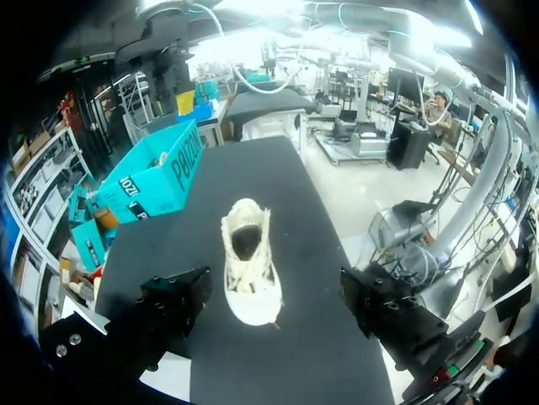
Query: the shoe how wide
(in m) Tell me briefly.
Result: The shoe: about 0.077 m.
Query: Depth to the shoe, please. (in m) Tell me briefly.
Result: About 0.256 m.
